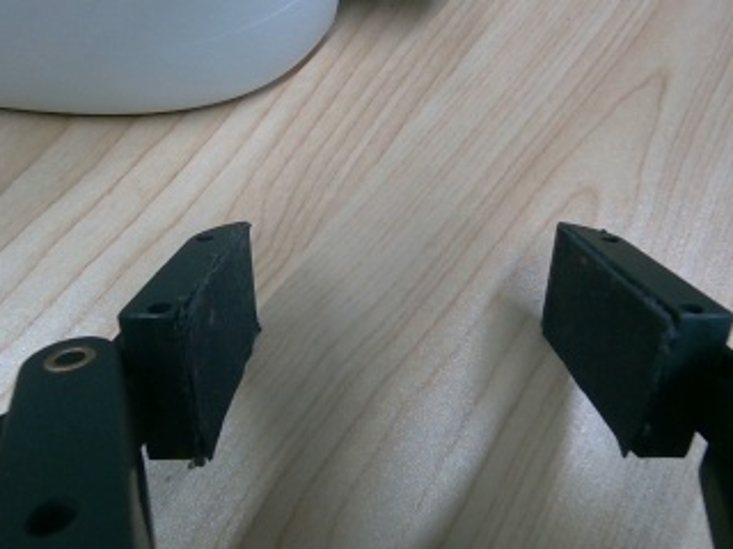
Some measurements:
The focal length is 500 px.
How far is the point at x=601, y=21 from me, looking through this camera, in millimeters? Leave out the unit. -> 149
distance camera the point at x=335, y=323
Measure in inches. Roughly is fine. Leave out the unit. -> 4
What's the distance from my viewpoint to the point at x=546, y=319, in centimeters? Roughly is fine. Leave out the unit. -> 10
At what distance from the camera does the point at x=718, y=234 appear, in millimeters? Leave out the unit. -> 117
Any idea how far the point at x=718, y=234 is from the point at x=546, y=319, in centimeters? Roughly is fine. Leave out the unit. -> 5
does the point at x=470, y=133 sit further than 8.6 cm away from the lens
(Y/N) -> Y
